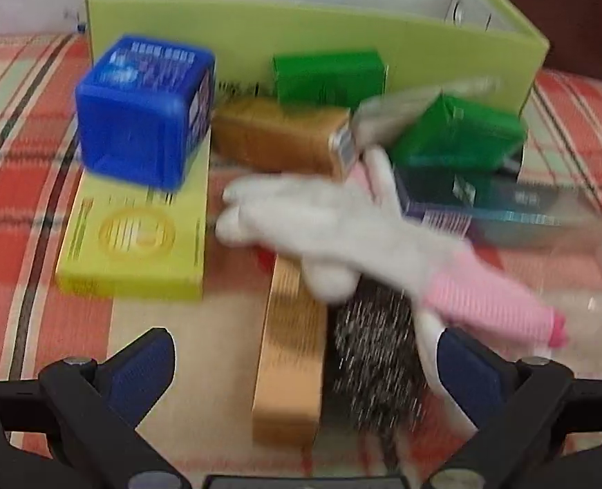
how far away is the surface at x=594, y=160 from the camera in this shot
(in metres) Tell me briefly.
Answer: The surface at x=594, y=160 lies at roughly 0.346 m from the camera.
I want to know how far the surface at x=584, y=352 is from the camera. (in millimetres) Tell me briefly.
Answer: The depth of the surface at x=584, y=352 is 228 mm.
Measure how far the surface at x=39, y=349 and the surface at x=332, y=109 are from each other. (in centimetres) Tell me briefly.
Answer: Measured point to point, the surface at x=39, y=349 and the surface at x=332, y=109 are 17.5 cm apart.
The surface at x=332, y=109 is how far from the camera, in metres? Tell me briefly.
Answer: In camera coordinates, the surface at x=332, y=109 has a depth of 0.247 m.
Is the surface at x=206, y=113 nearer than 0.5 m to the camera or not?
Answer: Yes
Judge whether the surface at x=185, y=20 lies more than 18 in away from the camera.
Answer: No
